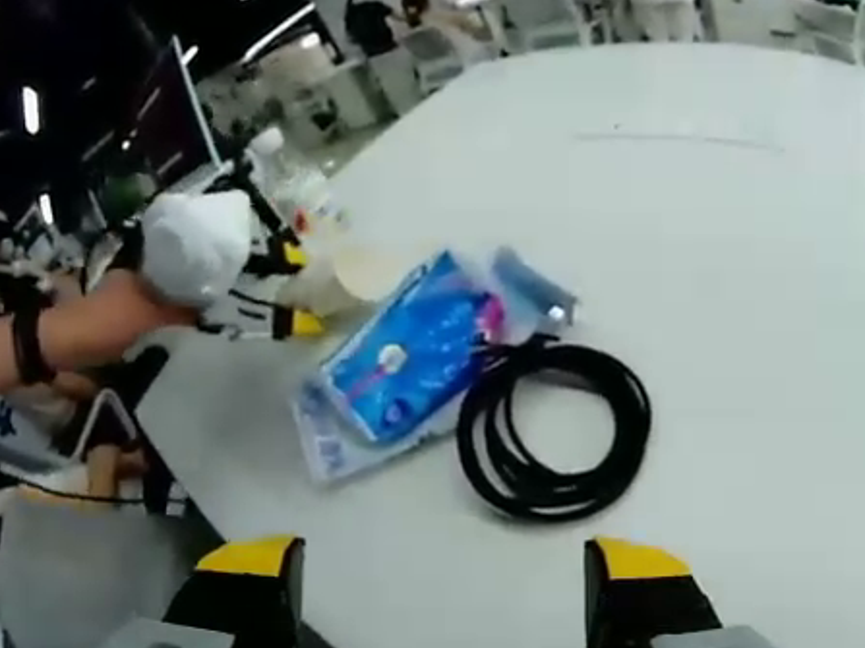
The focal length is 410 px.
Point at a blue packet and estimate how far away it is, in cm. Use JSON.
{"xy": [411, 358], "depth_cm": 28.3}
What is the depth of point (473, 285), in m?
0.29
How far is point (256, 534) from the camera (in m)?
0.26
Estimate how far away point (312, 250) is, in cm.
42.4
